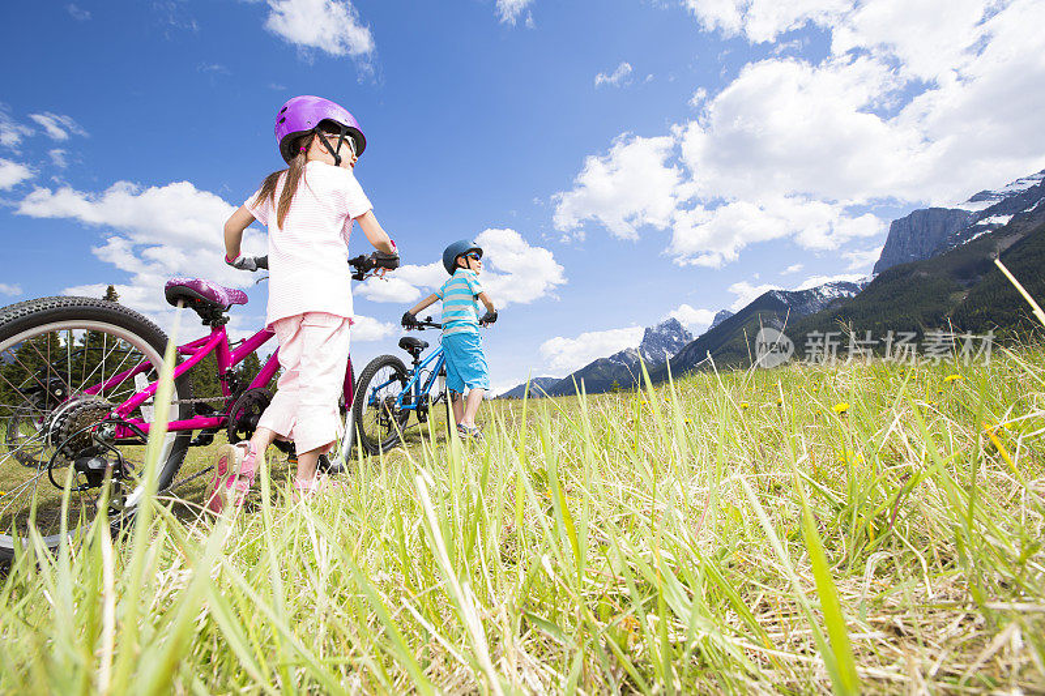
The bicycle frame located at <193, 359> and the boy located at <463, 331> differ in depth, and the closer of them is the bicycle frame.
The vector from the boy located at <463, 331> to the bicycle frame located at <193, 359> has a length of 1.45 metres.
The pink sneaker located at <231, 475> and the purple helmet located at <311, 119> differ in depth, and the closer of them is the pink sneaker.
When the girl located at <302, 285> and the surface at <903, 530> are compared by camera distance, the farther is the girl located at <302, 285>.
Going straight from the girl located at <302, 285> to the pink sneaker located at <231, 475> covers 0.54 metres.
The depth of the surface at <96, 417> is 1.41 metres.
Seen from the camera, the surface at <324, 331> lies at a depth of 1.54 metres.
